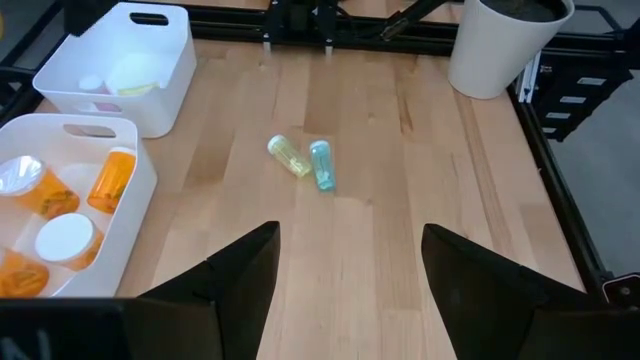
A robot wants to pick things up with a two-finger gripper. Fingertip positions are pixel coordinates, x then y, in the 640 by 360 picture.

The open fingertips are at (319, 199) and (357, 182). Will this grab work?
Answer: No

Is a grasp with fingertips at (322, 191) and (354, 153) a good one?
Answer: No

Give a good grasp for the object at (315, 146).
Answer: [[303, 171], [339, 152]]

